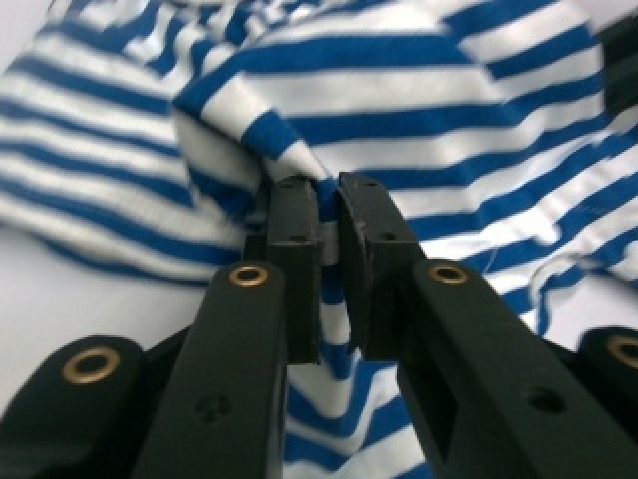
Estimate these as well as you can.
- Measure the straight-line distance from the surface at (x=399, y=244) to the surface at (x=633, y=98). In millimeters, please. Number only.
= 172
- Is the surface at (x=499, y=308) further back in the scene than the surface at (x=609, y=298)?
= No
- Can you tell how far the surface at (x=92, y=218) is from the camera? In millimeters, please. Number only.
= 133
